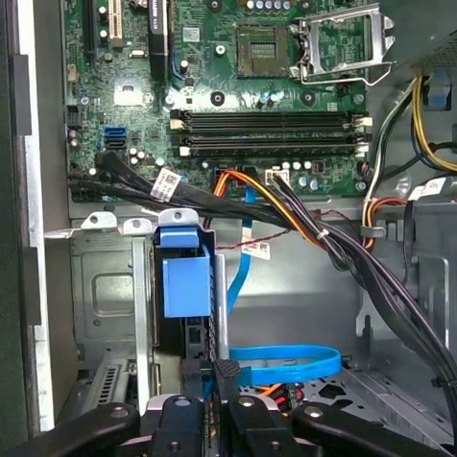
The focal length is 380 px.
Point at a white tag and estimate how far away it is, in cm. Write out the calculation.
Location: (167, 182)
Opposite edges: (158, 199), (172, 172)
Span in the image = √((172 - 158)² + (199 - 172)²) = 30 px
Actual span ≈ 2.0 cm
Distance from the camera = focal length · actual span / span in the image = 380 · 2.0 / 30 = 25.3 cm
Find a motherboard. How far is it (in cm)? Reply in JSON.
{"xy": [183, 84], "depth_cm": 30.5}
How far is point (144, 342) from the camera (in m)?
0.171
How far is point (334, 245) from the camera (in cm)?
25.9
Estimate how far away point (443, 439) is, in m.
0.214
